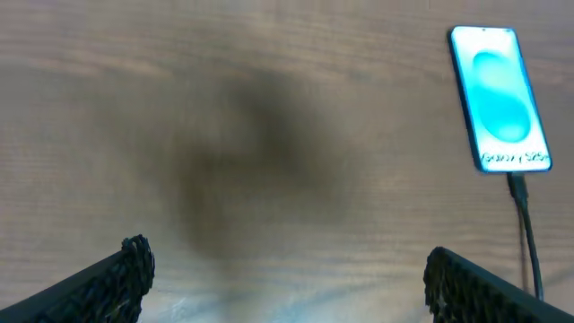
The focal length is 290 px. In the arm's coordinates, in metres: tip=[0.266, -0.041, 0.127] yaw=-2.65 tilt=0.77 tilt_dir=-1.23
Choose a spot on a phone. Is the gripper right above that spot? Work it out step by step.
Phone: pixel (508, 146)
Spot straight below the gripper: (261, 257)
Error right in the image ≈ 0.227 m
Error up in the image ≈ 0.100 m
Image right, in the arm's axes = (cos(yaw), sin(yaw)) = (cos(-2.65), sin(-2.65)) = (-0.882, -0.472)
Image up, in the arm's axes = (-sin(yaw), cos(yaw)) = (0.472, -0.882)
Move = error right * image right + error up * image up = 0.227 * (-0.882, -0.472) + 0.100 * (0.472, -0.882) = (-0.153, -0.195) m
Goal = tip + move = (0.266, -0.041) + (-0.153, -0.195) = (0.113, -0.236) m
Length of the move = sqrt((-0.153)^2 + (-0.195)^2) = 0.248 m
Lined up (within 0.02 m)? 0.248 >= 0.02, so no
